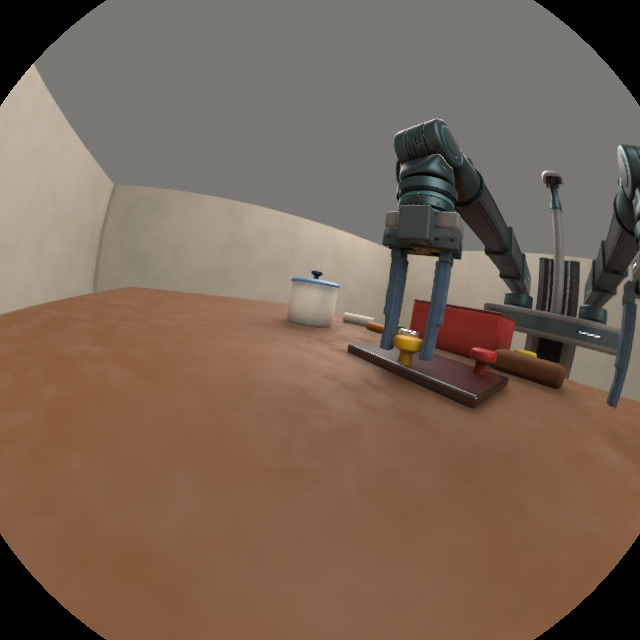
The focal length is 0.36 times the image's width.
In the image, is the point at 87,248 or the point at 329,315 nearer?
the point at 329,315

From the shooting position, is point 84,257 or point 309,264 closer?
point 84,257

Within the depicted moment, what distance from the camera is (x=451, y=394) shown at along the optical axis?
0.556 feet

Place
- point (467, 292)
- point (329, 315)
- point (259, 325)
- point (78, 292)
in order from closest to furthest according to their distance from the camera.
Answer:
1. point (259, 325)
2. point (329, 315)
3. point (78, 292)
4. point (467, 292)

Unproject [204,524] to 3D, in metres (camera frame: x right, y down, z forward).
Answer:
(-0.034, 0.059, 0.043)

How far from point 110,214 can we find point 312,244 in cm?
222.0

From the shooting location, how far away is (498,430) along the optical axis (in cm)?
11.5

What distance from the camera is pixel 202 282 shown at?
2.020m

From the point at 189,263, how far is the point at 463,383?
7.530 ft

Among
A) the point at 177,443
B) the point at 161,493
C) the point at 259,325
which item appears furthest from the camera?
the point at 259,325

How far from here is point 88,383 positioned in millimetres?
85

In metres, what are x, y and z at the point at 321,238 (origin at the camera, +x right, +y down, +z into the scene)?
(0.017, -0.944, 2.576)

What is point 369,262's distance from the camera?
9.806 feet

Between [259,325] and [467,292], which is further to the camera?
[467,292]

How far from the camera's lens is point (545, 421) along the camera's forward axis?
0.118 m

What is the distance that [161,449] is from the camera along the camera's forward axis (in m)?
0.067

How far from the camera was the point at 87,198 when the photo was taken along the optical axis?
3.136 ft

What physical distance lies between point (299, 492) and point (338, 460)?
27 millimetres

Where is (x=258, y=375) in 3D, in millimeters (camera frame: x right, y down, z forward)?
(-48, 43, 172)

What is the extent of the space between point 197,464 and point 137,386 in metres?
0.076

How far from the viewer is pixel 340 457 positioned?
9.0 cm

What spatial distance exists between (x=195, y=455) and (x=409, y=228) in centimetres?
22.3

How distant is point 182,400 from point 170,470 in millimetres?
56
